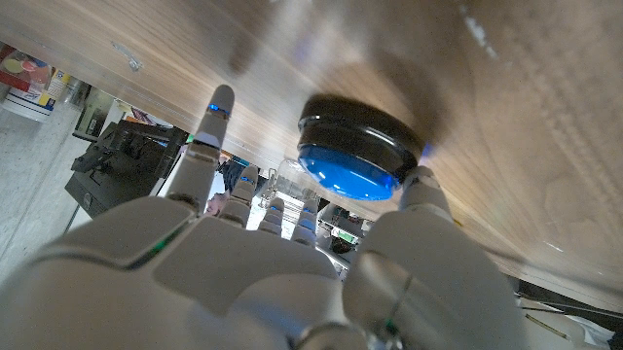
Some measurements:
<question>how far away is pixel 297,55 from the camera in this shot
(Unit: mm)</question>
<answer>102 millimetres</answer>
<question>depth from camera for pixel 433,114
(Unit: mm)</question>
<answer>102 millimetres</answer>
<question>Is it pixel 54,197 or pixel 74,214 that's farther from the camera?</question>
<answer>pixel 74,214</answer>
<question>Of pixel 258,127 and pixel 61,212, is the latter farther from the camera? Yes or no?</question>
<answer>yes</answer>
